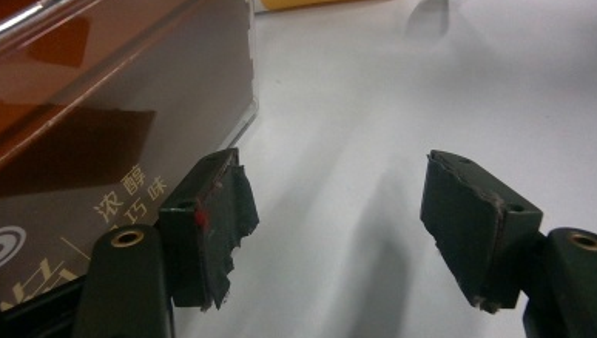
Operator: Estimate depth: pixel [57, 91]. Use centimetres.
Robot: 6.1 centimeters
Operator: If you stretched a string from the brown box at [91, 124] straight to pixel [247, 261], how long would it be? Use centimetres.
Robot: 6.3 centimeters
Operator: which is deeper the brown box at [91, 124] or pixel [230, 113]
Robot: pixel [230, 113]
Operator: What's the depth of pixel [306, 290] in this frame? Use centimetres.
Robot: 10.7 centimeters
